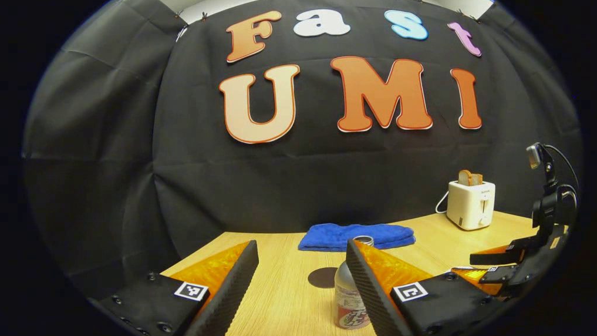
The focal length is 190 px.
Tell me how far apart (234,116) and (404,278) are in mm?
625

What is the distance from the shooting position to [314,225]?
595 mm

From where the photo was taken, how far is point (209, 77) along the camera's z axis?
58.9 centimetres

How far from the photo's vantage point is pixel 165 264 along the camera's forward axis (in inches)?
19.83

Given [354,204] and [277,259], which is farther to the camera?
[354,204]

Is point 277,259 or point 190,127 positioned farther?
point 190,127

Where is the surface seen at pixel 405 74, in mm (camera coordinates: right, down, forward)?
(368, -364, 494)

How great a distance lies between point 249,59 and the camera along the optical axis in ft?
1.851

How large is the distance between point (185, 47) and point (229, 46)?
25.2 centimetres

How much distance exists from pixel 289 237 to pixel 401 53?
2.780ft

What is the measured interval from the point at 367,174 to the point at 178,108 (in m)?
0.740

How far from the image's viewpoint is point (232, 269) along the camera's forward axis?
0.303ft

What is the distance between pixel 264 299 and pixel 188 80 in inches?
33.56

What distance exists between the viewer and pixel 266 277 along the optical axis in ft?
1.166

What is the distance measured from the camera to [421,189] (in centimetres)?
56.6

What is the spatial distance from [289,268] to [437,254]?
1.197ft

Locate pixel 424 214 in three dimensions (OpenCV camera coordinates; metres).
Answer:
(0.482, 0.204, 0.585)

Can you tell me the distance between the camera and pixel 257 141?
0.568 m

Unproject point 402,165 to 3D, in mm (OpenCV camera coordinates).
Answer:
(343, -8, 549)

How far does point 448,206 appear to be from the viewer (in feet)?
1.658
